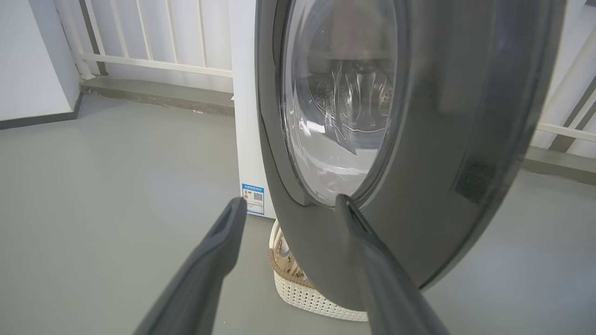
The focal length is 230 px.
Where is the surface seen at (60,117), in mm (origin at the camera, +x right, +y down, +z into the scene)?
(-1264, -238, 1181)

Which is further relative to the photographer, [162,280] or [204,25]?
[204,25]

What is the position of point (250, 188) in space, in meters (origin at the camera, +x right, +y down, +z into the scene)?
(-0.131, 0.075, 0.654)

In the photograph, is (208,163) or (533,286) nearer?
(533,286)

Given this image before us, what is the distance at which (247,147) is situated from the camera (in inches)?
22.97

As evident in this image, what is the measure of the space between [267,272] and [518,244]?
2.660 feet

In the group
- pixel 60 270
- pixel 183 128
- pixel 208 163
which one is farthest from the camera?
pixel 183 128

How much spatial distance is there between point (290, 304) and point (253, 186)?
0.996 ft

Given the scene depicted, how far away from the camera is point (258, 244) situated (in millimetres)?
641

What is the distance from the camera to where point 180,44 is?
51.25 inches

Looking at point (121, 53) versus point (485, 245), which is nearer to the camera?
point (485, 245)

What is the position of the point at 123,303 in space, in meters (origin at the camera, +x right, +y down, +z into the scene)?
(-0.371, 0.304, 0.477)

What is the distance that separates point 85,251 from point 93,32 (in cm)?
147.1

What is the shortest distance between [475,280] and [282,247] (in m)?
0.537

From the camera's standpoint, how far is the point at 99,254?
56.8cm

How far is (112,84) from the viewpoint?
4.869 feet

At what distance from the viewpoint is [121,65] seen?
150.7cm

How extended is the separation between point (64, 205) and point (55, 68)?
0.893m

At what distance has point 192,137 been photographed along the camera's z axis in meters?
1.136

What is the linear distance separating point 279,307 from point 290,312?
2.7 centimetres

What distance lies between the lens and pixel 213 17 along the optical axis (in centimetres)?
119.8

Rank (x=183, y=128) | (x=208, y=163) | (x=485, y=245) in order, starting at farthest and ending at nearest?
(x=183, y=128) → (x=208, y=163) → (x=485, y=245)

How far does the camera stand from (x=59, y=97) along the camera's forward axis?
114.9cm
